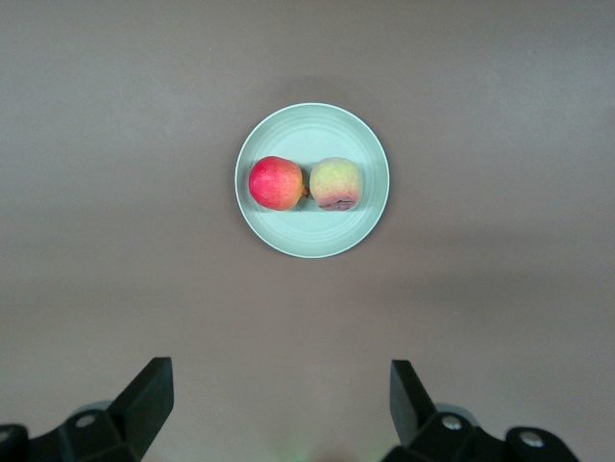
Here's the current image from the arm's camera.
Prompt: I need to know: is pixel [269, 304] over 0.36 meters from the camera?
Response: Yes

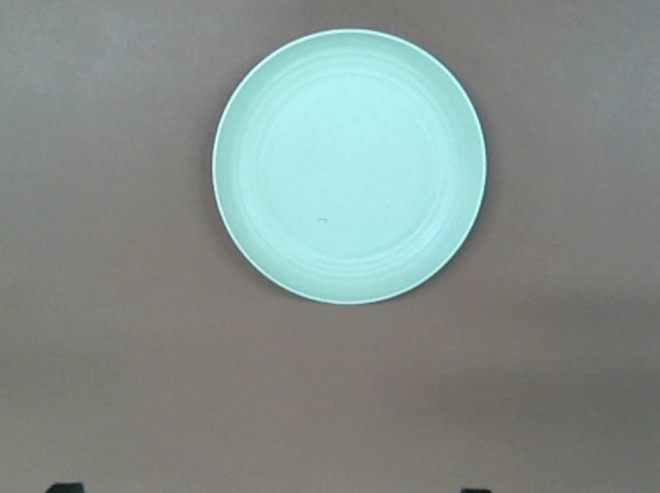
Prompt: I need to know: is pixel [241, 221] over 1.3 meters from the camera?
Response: No

